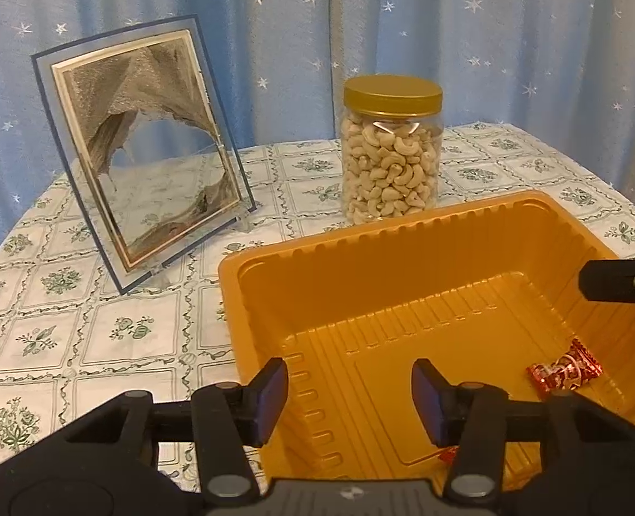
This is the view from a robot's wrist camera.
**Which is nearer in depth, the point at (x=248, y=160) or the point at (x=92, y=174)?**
The point at (x=92, y=174).

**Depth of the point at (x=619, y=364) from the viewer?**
0.236 m.

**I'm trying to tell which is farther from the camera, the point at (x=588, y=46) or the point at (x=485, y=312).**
The point at (x=588, y=46).

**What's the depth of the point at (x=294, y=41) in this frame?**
0.542 m.

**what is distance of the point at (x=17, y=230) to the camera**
0.449 m.

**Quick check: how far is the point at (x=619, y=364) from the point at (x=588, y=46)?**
0.774 m.

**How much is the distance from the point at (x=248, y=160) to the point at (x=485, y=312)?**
0.400 m.

